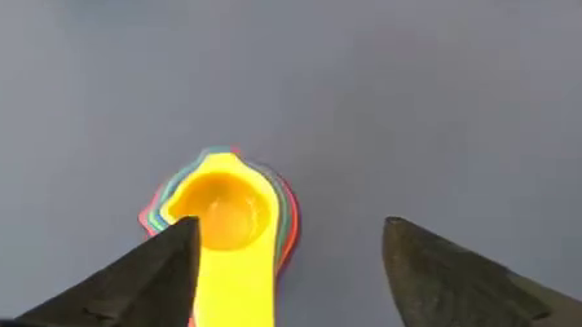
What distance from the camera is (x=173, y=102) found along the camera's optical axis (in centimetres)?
34.6

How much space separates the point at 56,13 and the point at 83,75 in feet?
0.324

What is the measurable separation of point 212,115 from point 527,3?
1.264ft

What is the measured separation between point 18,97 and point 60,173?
0.303ft

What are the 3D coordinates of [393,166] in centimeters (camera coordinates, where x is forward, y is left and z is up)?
(33.5, -7.9, -0.2)

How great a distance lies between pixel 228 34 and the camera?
40.3cm

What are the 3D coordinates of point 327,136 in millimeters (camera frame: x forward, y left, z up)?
(344, -29, 22)

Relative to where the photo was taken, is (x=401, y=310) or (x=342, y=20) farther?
(x=342, y=20)

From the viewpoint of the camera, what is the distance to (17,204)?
277 millimetres

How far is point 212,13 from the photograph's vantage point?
1.375 feet

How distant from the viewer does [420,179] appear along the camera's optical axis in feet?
1.084

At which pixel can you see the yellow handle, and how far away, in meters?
[232,314], 0.195 meters

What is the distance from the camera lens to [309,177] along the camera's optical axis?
12.57 inches

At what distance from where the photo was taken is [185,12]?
0.416m

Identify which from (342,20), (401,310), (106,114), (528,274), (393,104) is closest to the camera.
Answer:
(401,310)

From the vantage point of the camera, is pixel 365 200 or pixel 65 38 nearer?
pixel 365 200

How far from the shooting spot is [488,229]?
31.2cm

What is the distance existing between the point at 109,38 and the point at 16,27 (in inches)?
3.62
